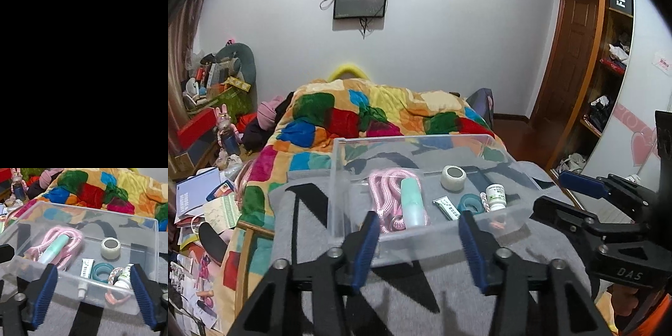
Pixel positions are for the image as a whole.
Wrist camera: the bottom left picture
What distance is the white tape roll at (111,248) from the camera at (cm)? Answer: approximately 28.0 cm
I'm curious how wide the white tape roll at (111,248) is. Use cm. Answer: approximately 3.6 cm
